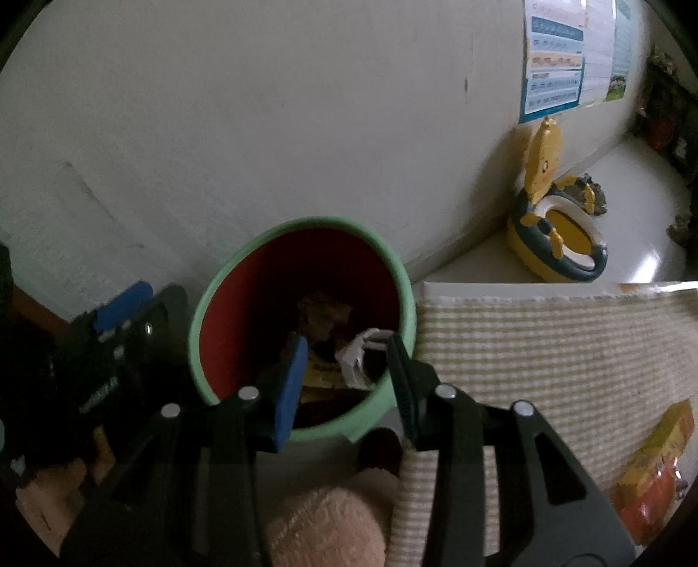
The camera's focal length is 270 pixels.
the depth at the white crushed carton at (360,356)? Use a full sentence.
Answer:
The estimated depth of the white crushed carton at (360,356) from the camera is 0.22 meters.
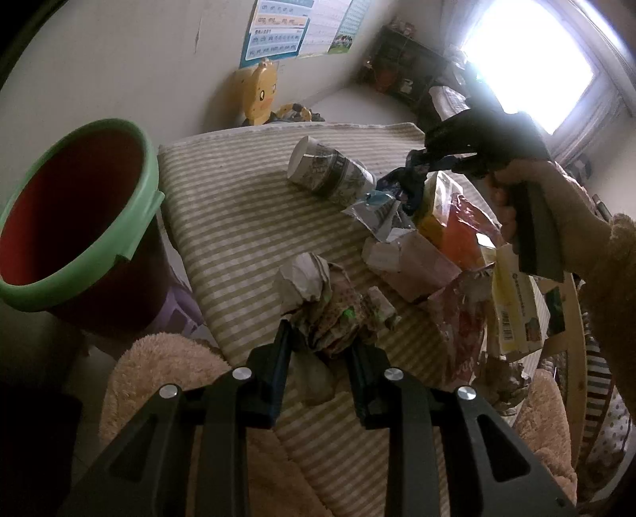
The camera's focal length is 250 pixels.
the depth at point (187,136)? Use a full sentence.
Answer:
The estimated depth of point (187,136) from the camera is 0.54 meters.
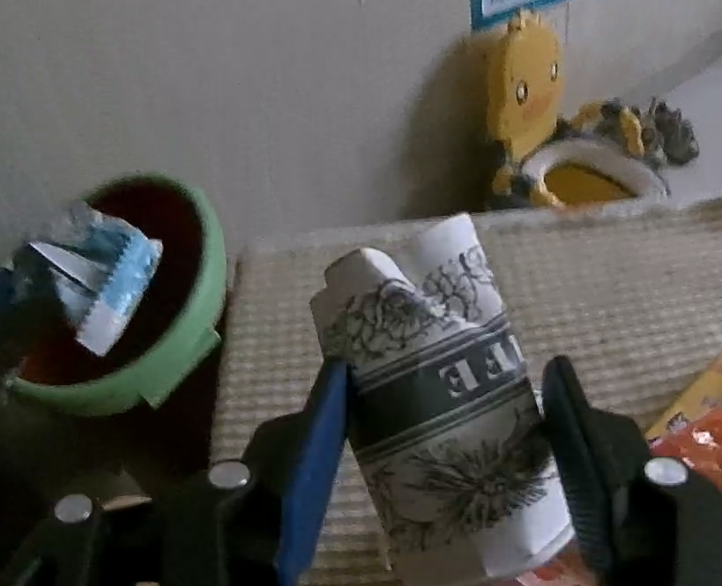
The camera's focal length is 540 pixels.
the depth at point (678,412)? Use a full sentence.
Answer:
The estimated depth of point (678,412) from the camera is 0.27 meters.
